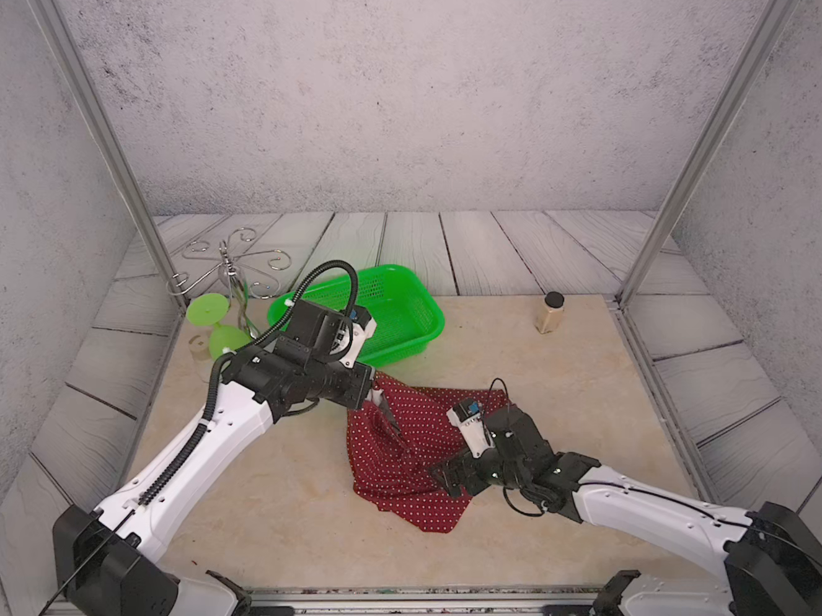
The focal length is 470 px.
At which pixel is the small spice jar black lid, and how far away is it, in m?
(547, 322), 1.124 m
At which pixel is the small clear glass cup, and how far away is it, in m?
(199, 349), 0.999 m
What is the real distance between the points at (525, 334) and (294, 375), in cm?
78.6
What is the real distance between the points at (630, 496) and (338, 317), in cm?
40.7
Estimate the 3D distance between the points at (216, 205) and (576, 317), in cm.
92.6
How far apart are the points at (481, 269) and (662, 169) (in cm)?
44.1
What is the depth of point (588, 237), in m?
1.14
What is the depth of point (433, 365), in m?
1.10
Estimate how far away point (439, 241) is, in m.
1.14
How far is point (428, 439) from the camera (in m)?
0.88
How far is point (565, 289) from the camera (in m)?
1.27
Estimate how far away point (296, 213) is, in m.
1.08
